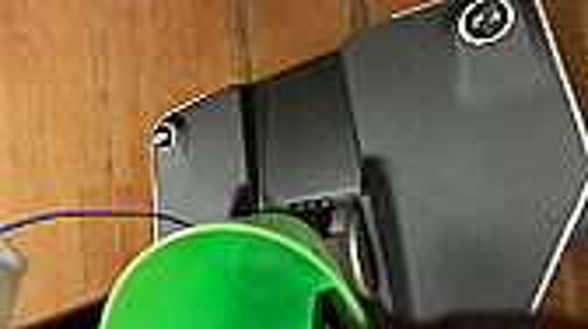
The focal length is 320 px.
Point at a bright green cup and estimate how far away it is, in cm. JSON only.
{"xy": [232, 274], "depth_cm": 17.2}
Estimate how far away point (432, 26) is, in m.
0.401
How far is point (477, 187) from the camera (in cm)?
36.3
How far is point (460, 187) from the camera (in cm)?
37.0
